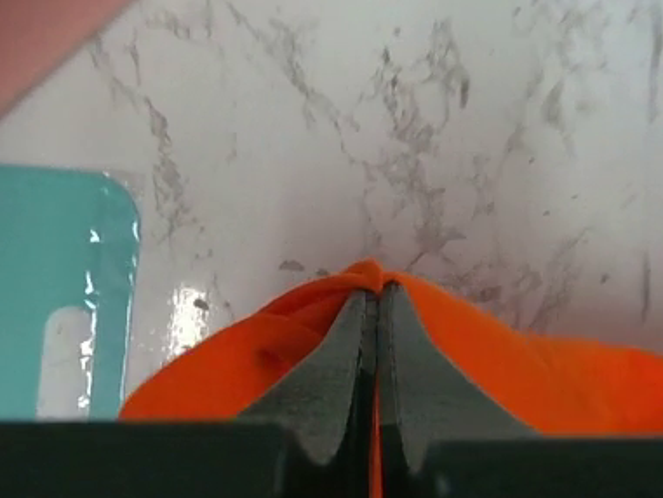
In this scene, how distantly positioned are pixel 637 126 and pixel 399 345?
41.7cm

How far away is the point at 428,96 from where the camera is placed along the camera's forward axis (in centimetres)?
45.0

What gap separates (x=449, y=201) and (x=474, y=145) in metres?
0.041

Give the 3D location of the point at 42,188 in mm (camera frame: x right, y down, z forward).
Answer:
(-180, -38, 438)

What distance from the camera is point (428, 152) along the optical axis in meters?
0.449

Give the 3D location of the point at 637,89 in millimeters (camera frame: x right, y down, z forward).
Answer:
(214, -111, 456)

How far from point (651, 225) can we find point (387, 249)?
0.607 feet

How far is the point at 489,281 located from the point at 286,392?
37.7 cm

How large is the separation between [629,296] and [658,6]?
0.679ft

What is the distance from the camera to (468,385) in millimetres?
90

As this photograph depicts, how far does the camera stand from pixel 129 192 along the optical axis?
0.441 m

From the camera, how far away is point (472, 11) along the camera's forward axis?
0.452m

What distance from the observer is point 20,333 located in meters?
0.436

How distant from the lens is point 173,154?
17.42 inches

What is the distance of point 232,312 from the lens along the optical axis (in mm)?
442

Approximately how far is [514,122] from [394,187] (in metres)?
0.094

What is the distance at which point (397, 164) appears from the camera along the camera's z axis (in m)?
0.448

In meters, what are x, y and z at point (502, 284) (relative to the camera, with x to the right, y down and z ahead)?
(0.114, 0.024, 0.449)
